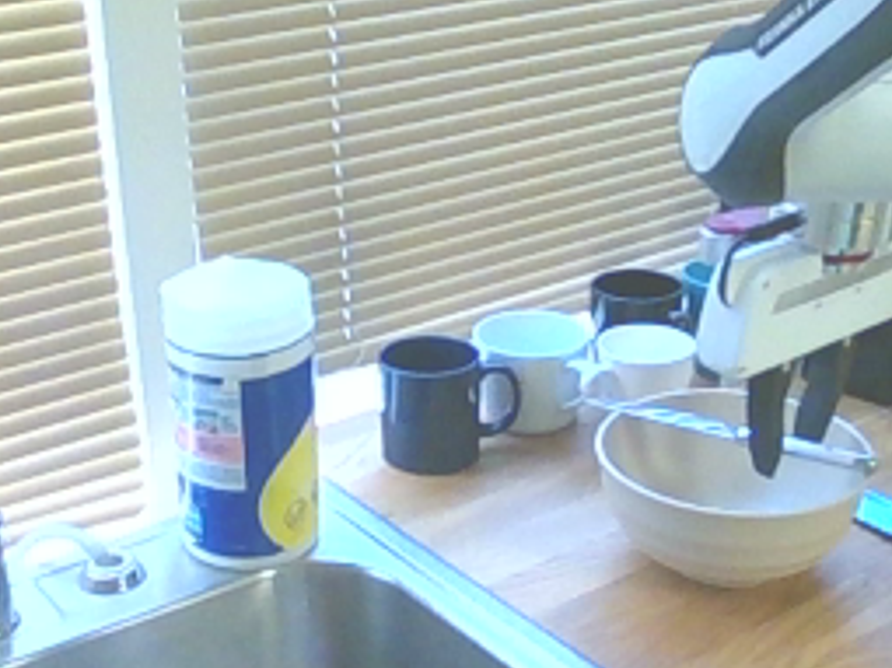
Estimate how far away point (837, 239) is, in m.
0.845
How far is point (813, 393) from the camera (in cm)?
95.8
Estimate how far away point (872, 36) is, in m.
0.608
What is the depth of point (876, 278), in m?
0.911
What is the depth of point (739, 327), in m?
0.841
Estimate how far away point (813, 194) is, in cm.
74.5
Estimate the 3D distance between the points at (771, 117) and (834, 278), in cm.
23.4
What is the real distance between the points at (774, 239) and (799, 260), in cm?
2.0
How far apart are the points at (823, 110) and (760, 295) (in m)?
0.187
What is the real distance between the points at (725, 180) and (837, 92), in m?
0.096
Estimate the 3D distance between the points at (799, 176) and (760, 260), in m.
0.116
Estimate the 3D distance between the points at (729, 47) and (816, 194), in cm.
9.4
